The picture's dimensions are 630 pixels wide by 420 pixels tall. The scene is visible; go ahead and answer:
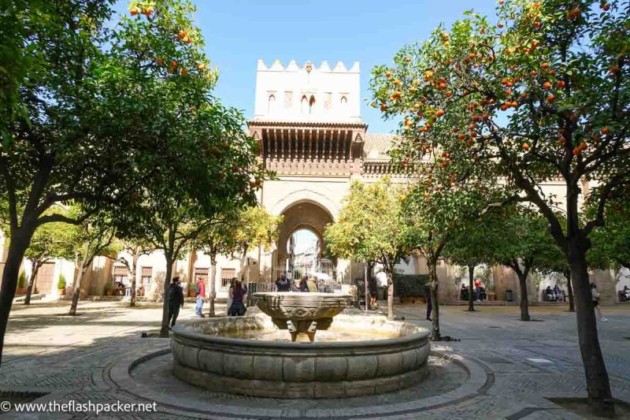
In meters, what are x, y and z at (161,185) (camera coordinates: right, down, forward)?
(-2.46, -0.39, 6.54)

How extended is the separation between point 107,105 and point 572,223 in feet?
21.4

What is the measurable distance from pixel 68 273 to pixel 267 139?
18189 millimetres

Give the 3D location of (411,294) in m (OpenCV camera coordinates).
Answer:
(7.43, 6.49, 31.31)

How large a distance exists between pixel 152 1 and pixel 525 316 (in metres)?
18.7

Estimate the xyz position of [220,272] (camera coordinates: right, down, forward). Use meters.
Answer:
(-7.35, 4.86, 31.77)

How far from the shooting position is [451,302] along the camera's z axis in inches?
1220

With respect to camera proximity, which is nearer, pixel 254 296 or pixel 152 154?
pixel 152 154

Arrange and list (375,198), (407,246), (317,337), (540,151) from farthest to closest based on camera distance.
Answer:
(375,198) > (407,246) > (317,337) > (540,151)

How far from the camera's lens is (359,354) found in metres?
5.54

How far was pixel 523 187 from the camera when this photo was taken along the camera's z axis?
6.39 metres

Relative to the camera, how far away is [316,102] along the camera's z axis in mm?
28625

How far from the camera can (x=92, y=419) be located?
4.49 metres

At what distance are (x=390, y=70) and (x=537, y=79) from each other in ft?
8.75

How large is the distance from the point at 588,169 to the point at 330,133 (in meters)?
22.3

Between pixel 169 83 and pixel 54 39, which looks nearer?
pixel 54 39

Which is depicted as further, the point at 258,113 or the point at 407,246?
the point at 258,113

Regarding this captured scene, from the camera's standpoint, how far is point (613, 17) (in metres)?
5.37

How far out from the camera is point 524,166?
7.02 meters

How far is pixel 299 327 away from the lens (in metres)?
7.37

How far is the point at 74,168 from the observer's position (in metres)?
6.57

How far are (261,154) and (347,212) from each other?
352 inches

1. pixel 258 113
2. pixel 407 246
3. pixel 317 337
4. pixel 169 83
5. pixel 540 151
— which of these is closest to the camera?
pixel 169 83
